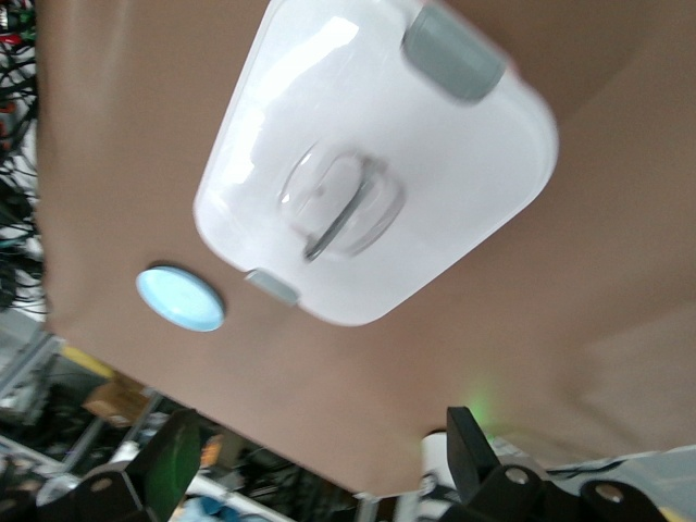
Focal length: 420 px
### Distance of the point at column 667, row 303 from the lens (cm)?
53.2

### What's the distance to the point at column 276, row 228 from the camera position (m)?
0.419

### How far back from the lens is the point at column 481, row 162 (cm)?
31.0

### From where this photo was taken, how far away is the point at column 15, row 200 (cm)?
80.3

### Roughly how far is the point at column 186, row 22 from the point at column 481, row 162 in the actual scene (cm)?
36.8

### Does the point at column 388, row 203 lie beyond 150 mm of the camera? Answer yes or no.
Yes.

